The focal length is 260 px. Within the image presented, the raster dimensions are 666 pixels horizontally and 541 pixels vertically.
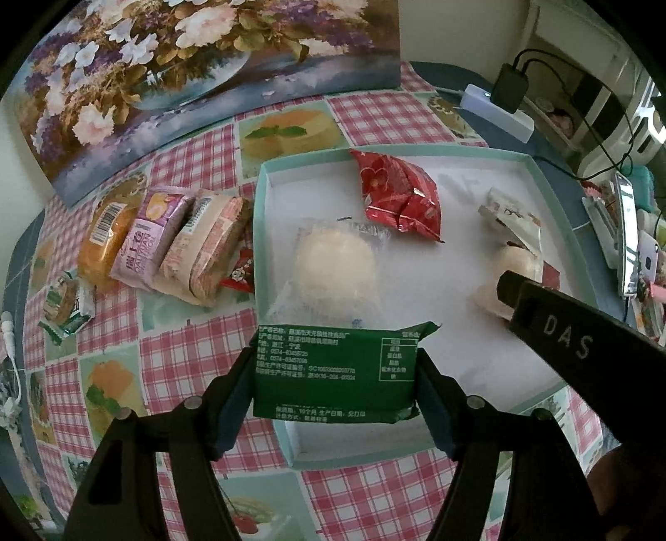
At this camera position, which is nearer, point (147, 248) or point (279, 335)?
point (279, 335)

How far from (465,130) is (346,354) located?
12.30 inches

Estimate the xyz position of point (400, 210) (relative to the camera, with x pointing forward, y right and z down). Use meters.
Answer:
(0.168, 0.047, -0.052)

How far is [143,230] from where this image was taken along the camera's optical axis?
0.17m

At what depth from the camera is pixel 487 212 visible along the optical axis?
0.570ft

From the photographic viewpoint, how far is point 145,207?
18.0 cm

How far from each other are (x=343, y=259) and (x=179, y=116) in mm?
308

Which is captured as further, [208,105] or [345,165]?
[208,105]

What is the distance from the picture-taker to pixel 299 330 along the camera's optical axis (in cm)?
10.0

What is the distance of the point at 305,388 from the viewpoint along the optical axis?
3.77 inches

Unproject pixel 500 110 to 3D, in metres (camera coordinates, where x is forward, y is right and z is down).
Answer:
(0.232, 0.233, -0.242)

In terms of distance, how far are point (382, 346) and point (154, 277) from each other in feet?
0.60

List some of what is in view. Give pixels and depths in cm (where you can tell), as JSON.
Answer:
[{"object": "small red candy", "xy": [239, 271], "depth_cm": 17.7}, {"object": "teal-rimmed white tray", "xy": [260, 233], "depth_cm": 17.9}, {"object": "flower painting", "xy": [187, 63]}, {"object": "green snack packet", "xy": [333, 375], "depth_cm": 9.7}, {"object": "green-white packet", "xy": [65, 300]}]

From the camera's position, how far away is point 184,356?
0.17 meters

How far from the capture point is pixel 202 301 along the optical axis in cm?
16.7

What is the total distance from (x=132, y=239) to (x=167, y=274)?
6.0 cm

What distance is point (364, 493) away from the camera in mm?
137

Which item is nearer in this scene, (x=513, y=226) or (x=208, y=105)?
(x=513, y=226)
